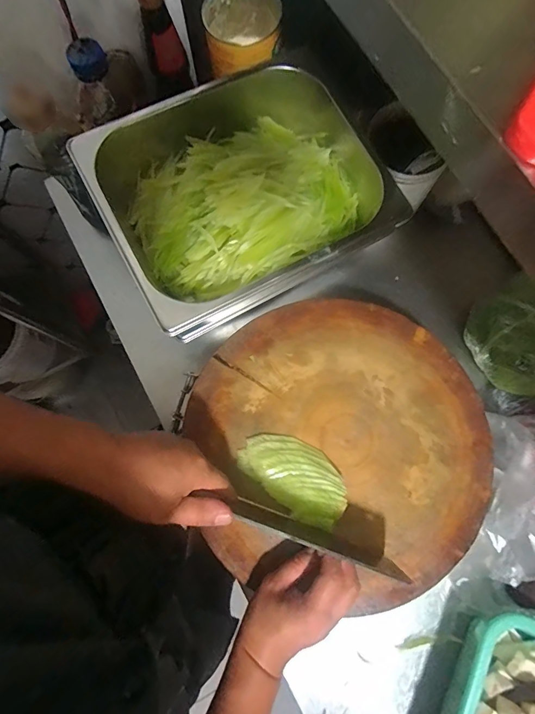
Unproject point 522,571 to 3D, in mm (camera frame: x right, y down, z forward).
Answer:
(286, 240, 430)

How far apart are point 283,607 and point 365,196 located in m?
0.49

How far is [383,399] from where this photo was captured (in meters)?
0.48

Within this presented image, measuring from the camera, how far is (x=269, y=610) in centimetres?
38.2

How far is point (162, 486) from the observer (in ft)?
1.10

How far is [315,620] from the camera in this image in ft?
1.21

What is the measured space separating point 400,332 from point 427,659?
0.41m

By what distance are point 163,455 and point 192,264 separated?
241 millimetres

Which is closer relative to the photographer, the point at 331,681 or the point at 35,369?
the point at 331,681

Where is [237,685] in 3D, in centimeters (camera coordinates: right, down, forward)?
(-2.8, 31.3, 36.5)

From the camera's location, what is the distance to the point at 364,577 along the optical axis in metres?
0.44

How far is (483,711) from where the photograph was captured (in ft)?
1.30

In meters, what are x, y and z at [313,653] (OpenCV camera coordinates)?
(0.061, 0.389, 0.504)

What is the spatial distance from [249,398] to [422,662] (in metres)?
0.40

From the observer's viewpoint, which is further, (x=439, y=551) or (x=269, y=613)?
(x=439, y=551)

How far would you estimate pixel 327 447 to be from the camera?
0.47 meters

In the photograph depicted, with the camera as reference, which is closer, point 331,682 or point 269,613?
point 269,613

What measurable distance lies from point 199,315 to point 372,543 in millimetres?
325

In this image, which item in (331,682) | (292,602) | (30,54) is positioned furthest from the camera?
(30,54)

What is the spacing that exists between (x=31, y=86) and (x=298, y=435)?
0.69m

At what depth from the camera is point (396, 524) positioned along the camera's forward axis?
0.45 meters

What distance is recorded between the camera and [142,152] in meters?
0.49

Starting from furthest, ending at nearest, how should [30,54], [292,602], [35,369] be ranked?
[35,369], [30,54], [292,602]
